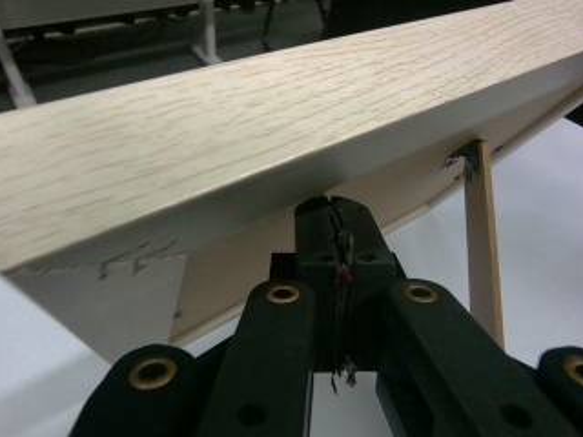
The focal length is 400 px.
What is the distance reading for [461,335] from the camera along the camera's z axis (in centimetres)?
6.1

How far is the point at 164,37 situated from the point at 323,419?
6.583 ft

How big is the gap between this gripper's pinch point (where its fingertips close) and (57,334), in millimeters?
190

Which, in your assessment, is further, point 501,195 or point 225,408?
point 501,195

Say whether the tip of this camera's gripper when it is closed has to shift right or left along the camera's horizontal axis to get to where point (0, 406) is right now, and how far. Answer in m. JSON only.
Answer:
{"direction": "left", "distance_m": 0.155}

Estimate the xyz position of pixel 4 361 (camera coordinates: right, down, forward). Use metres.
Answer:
(-0.155, 0.077, 0.211)

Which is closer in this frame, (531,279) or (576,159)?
(531,279)

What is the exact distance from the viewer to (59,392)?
20.3 centimetres

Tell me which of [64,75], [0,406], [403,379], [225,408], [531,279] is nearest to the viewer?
[225,408]

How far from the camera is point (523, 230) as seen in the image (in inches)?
12.52

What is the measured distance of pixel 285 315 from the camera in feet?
0.22

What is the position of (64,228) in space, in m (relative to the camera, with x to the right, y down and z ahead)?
(-0.038, 0.002, 0.067)

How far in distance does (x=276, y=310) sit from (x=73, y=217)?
0.04m

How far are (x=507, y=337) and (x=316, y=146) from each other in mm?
229

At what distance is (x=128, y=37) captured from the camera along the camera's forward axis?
5.995ft

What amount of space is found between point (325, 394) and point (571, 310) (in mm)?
184

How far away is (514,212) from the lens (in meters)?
0.33

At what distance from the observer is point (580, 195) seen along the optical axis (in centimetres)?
35.5

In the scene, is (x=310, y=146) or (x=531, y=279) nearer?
(x=310, y=146)

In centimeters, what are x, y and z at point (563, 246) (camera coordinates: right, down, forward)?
(21.4, 2.2, 30.9)

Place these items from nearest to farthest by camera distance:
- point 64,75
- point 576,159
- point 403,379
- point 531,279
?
point 403,379, point 531,279, point 576,159, point 64,75

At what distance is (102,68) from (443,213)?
1717mm

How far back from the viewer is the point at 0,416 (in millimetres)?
194

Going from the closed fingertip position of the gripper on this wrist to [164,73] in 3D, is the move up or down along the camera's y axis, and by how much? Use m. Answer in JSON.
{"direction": "up", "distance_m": 0.614}

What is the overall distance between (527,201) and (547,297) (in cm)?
10.2

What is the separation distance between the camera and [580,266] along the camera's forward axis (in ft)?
0.97

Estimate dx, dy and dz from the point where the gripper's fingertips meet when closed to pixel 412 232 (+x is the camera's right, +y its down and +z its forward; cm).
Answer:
(8.3, 0.3, 18.9)
